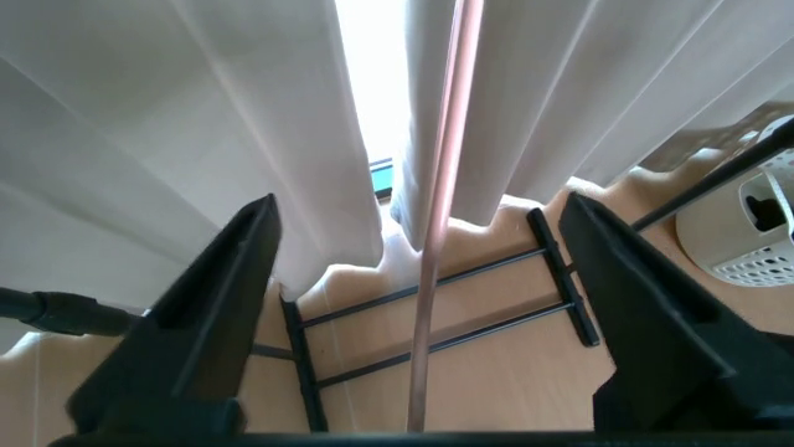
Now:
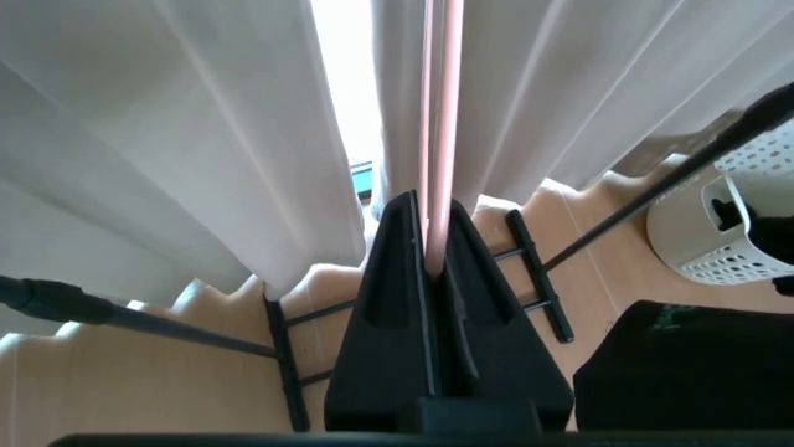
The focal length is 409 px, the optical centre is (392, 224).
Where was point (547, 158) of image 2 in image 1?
[574, 156]
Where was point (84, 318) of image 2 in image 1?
[100, 331]
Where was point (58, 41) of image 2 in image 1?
[68, 40]
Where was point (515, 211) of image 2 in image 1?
[536, 210]
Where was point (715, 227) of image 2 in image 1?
[753, 227]
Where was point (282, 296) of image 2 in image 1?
[298, 297]
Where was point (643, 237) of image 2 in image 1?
[672, 238]
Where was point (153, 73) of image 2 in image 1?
[167, 73]
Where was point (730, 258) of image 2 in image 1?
[769, 260]
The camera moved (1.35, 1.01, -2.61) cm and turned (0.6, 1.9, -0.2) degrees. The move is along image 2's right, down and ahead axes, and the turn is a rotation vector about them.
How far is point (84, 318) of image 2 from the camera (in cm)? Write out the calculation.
Match in image 1: (100, 331)
Lens distortion: small
Without the rotation = (100, 331) rotated by (-0.6, -1.9, 0.2) degrees = (78, 337)
Parallax in y = 337 − 318 = 19 px
Pixels from centre = 337 − 224 = 113 px
Depth = (focal length × move down − pixels from centre × move ahead) ÷ parallax = (409 × 1.01 − 113 × (-2.61)) ÷ 19 = (413.09 − (-294.93)) ÷ 19 = 708.02 ÷ 19 = 37.3 cm
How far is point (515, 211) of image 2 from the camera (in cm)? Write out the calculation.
Match in image 1: (536, 210)
Lens distortion: small
Without the rotation = (536, 210) rotated by (-0.6, -1.9, 0.2) degrees = (521, 215)
Parallax in x = 521 − 515 = 6 px, too small to triangulate
Depth by eye ≈ 123.9 cm
